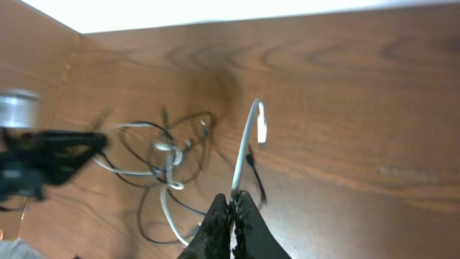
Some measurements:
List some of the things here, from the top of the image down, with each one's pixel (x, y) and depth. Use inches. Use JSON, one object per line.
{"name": "black cable", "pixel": [123, 132], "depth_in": 27.6}
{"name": "black cable", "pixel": [249, 157], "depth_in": 20.0}
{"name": "black cable", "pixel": [202, 158], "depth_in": 22.1}

